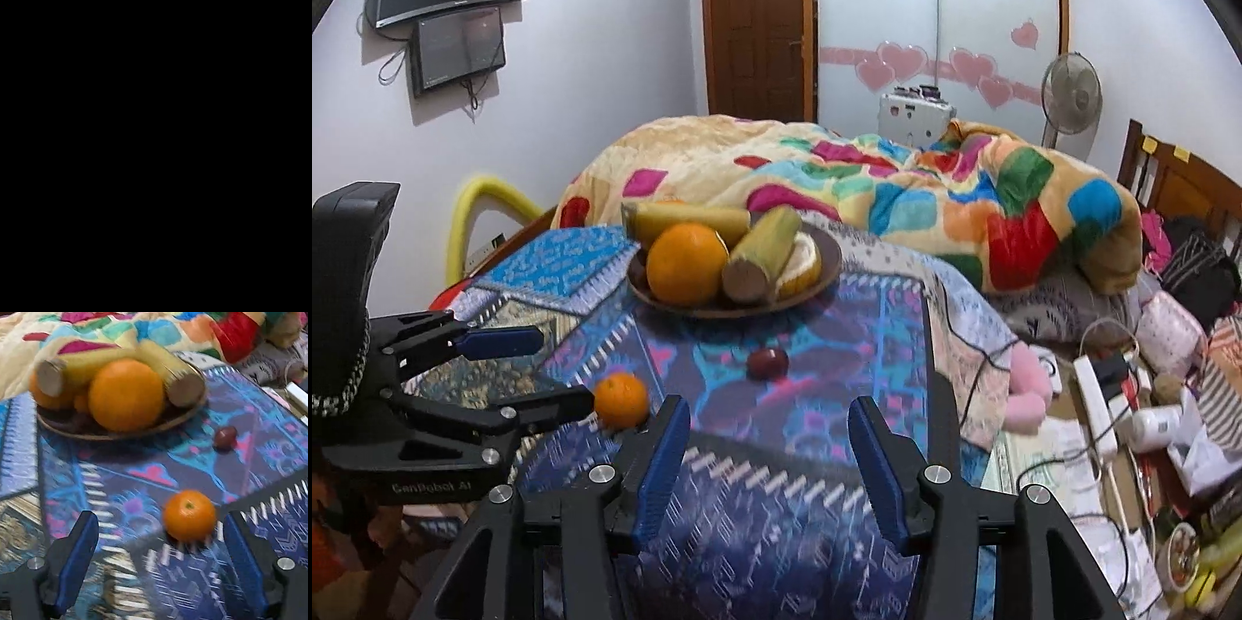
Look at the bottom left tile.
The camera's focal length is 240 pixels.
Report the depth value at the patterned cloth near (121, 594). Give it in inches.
4.9 in.
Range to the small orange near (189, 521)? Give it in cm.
14.0 cm.
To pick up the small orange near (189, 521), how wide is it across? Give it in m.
0.034 m.
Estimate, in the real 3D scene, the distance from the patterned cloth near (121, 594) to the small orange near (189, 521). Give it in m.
0.061 m.
